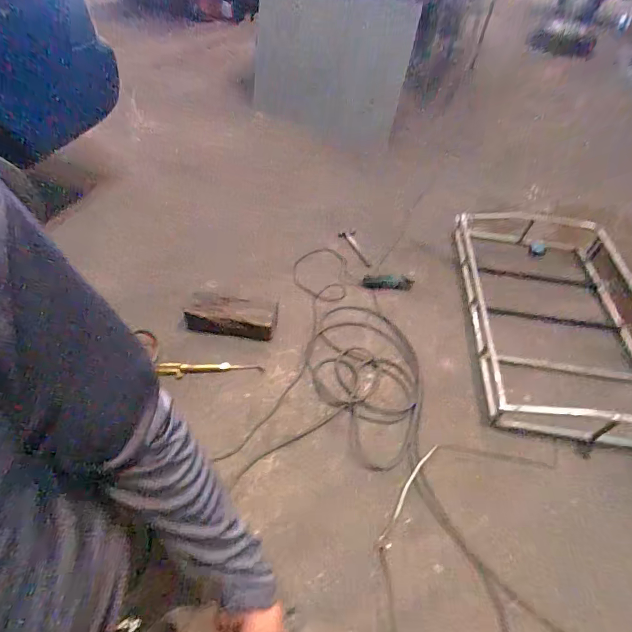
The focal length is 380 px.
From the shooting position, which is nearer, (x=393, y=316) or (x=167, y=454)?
(x=167, y=454)

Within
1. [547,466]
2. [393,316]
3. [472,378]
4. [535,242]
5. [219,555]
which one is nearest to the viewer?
[219,555]

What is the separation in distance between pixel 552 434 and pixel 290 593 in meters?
1.121

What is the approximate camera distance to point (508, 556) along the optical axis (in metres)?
1.253

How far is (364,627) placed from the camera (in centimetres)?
110.1

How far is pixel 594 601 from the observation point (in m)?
1.155

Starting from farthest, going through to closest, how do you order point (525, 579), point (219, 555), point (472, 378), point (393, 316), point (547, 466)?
point (393, 316), point (472, 378), point (547, 466), point (525, 579), point (219, 555)

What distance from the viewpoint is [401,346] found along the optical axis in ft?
5.957

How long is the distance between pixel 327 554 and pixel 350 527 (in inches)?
4.30

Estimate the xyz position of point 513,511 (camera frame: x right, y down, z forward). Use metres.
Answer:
(0.682, 0.675, 1.327)

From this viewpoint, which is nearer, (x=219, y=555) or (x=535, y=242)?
(x=219, y=555)

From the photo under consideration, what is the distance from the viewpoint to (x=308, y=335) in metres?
1.776

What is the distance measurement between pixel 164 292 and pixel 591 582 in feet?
6.126

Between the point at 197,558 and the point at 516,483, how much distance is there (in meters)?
1.332

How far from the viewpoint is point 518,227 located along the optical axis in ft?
7.542

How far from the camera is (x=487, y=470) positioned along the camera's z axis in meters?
1.421

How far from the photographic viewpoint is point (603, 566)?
3.972 ft

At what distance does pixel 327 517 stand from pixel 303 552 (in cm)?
13.0

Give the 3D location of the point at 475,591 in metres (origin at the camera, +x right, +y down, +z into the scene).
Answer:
(0.498, 0.858, 1.198)

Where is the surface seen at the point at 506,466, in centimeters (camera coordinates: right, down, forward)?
(70.3, 55.7, 142.0)

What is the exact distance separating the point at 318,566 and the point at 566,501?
0.875m

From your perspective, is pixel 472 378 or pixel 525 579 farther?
pixel 472 378

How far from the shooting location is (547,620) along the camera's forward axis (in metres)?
1.141
